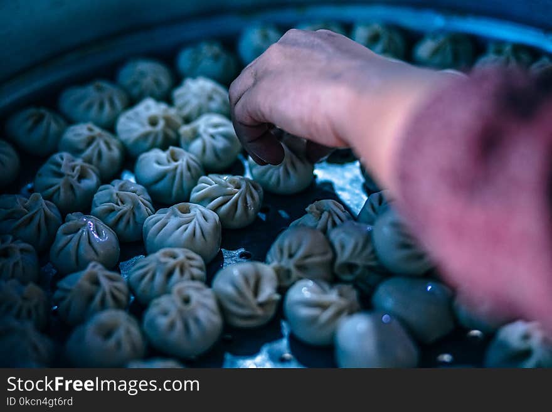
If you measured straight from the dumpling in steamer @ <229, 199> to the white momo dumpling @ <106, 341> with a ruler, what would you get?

Around 14.8 cm.

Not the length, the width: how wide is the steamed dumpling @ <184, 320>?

Somewhere near 4.5 cm.

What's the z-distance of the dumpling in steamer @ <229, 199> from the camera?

57.8 cm, roughly.

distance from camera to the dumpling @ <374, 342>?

Maybe 47.5 cm.

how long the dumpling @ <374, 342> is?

I'd guess 4.6 cm.

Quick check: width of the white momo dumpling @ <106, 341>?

Roughly 4.3 cm.

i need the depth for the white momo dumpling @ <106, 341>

I'd say 46.9 cm.

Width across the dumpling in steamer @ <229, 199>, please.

Best guess: 4.6 cm.

